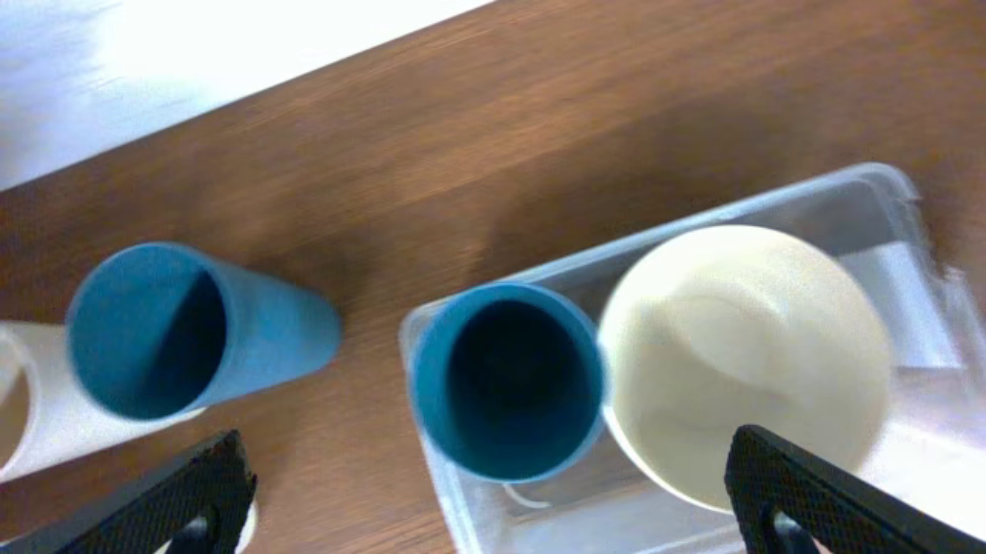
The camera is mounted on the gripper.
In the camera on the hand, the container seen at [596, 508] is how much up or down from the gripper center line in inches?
Down 9.9 inches.

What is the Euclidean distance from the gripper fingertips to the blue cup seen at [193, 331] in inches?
About 12.2 inches.

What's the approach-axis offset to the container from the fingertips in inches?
About 7.6 inches.

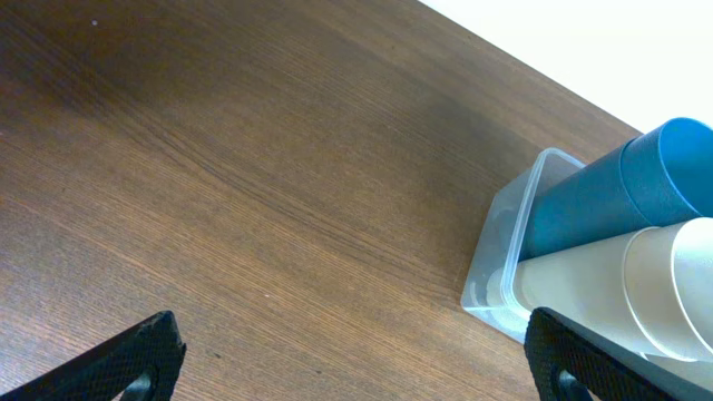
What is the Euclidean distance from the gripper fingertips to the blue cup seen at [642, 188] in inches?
About 10.9 inches.

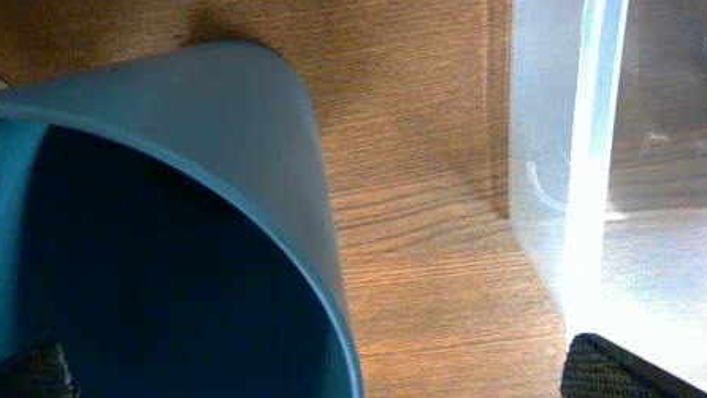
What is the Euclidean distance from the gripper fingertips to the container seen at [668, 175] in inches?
About 8.5 inches.

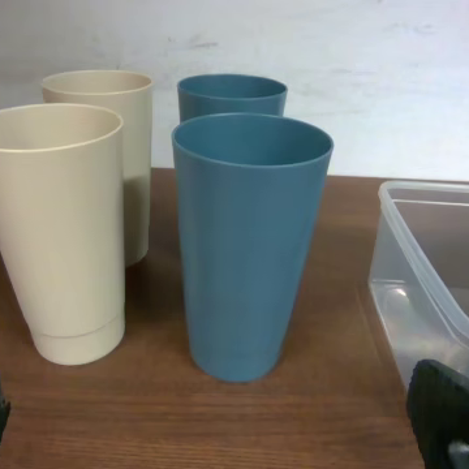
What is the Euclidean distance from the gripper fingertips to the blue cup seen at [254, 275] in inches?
About 5.8 inches.

